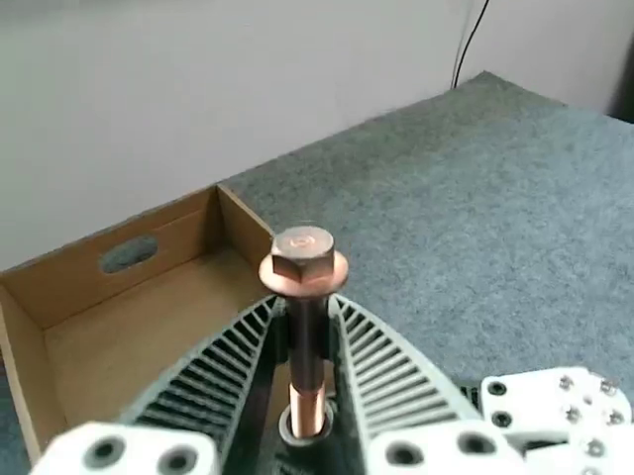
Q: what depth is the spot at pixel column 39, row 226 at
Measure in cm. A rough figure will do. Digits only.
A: 41
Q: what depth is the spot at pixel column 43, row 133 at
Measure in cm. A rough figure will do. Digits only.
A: 37
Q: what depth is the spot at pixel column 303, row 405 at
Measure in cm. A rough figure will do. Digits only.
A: 13
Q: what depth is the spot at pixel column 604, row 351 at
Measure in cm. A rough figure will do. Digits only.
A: 32
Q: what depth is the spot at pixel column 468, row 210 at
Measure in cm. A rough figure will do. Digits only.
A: 43
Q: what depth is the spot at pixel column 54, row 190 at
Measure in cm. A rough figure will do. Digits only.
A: 41
